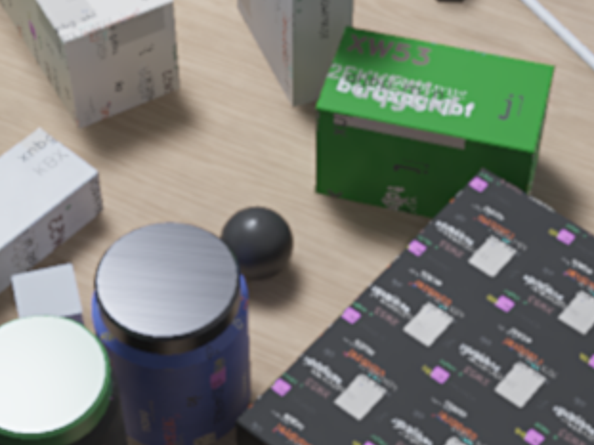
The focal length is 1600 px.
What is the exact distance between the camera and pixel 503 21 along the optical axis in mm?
975

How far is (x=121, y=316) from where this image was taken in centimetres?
71.9

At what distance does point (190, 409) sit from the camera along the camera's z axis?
75.6cm

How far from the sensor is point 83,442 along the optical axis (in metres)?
0.674

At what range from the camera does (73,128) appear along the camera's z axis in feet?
3.023

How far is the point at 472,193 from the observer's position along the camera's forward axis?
0.816m

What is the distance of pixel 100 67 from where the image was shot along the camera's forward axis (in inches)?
35.14

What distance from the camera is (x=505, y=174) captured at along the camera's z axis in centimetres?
83.6

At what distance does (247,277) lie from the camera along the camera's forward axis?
83.9 cm
